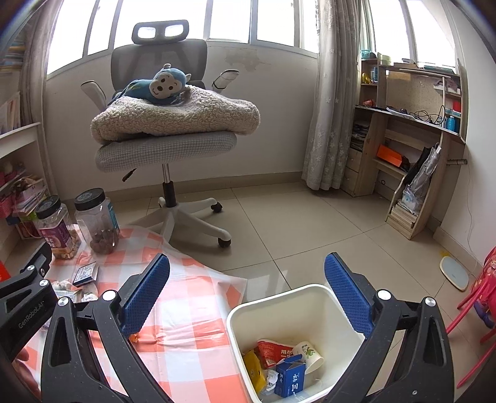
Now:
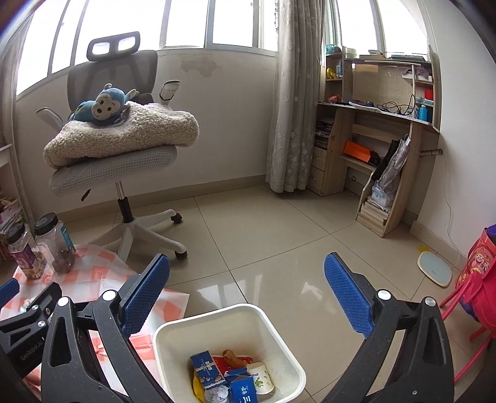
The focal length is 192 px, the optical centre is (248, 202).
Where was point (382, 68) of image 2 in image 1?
[414, 76]
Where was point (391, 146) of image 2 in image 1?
[423, 153]
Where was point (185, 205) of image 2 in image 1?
[223, 196]
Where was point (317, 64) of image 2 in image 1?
[355, 68]
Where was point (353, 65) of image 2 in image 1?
[387, 72]
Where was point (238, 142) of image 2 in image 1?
[278, 138]
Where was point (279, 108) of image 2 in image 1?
[320, 108]
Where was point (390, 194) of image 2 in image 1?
[419, 199]
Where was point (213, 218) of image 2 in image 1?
[253, 210]
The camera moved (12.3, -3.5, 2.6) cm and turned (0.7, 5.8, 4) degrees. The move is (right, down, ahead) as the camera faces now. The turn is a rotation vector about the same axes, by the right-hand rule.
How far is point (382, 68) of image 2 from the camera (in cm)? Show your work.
Match in image 1: (414, 76)
Lens distortion: too large to triangulate
Depth ≈ 91.0 cm
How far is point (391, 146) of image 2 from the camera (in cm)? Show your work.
Match in image 1: (423, 153)
Lens distortion: too large to triangulate
Depth ≈ 78.0 cm
